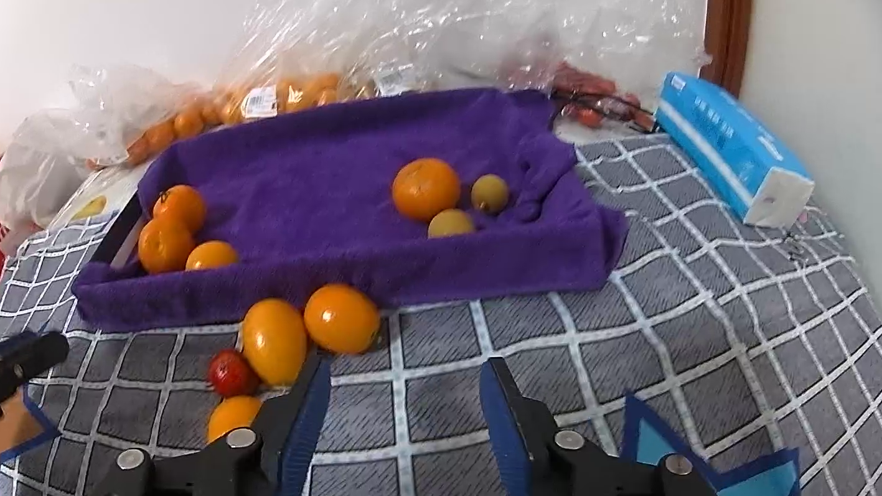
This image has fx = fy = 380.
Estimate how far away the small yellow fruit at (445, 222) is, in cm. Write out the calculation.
Actual size ≈ 2.3 cm
Edges: (429, 225), (470, 219)
Apparent size = sqrt((470 - 429)^2 + (225 - 219)^2) = 41 px
Depth = focal length * actual size / apparent size = 380 * 2.3 / 41 = 21.3 cm
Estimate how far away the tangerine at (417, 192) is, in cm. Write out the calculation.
Actual size ≈ 4.2 cm
Edges: (395, 205), (455, 172)
Apparent size = sqrt((455 - 395)^2 + (205 - 172)^2) = 68 px
Depth = focal length * actual size / apparent size = 380 * 4.2 / 68 = 23.5 cm
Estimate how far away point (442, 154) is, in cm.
29.7
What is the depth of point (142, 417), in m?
0.157
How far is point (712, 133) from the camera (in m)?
0.222
